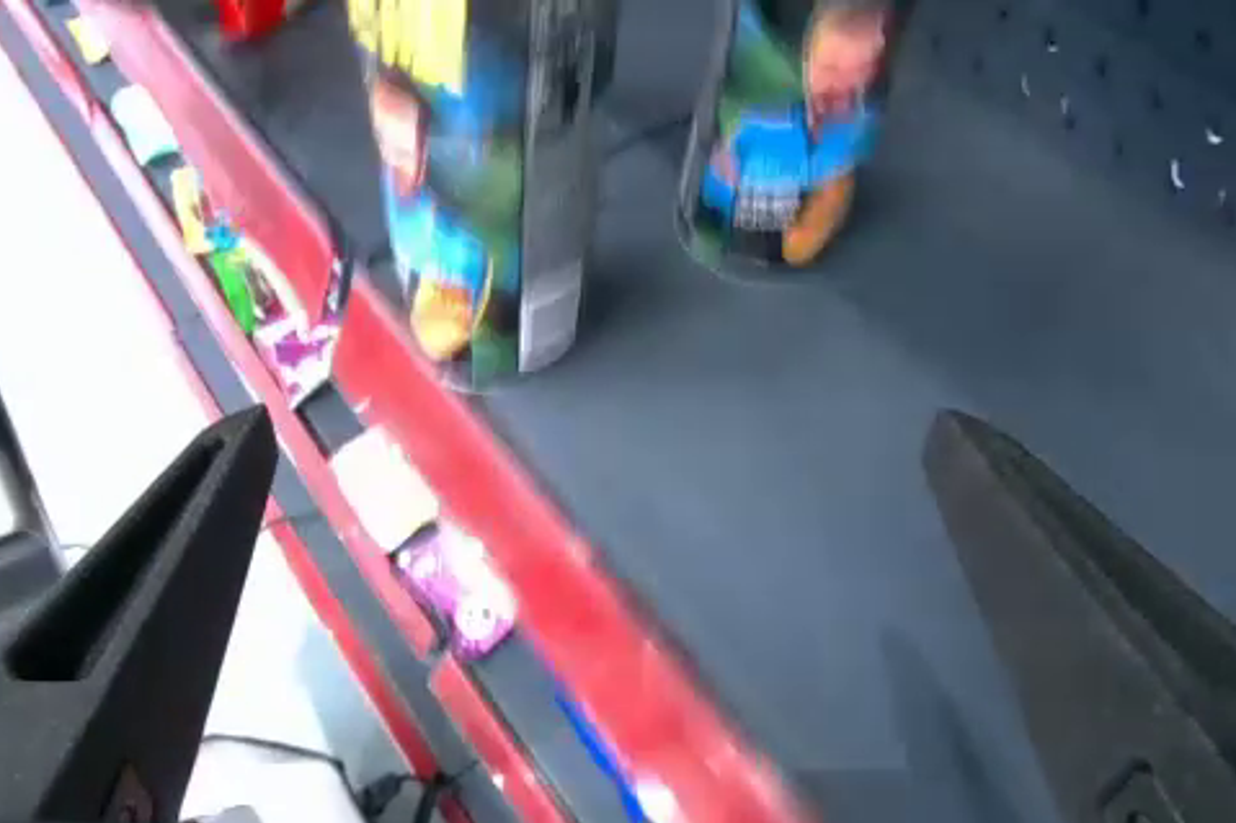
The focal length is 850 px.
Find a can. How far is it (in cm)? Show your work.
Position in the image: (783, 127)
Edge pixels: (698, 104), (870, 149)
Apparent size = sqrt((870 - 698)^2 + (149 - 104)^2) = 178 px
Actual size ≈ 5.8 cm
Depth = focal length * actual size / apparent size = 850 * 5.8 / 178 = 27.7 cm
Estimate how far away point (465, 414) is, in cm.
29.3
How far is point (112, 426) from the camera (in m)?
1.380
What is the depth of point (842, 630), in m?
0.253
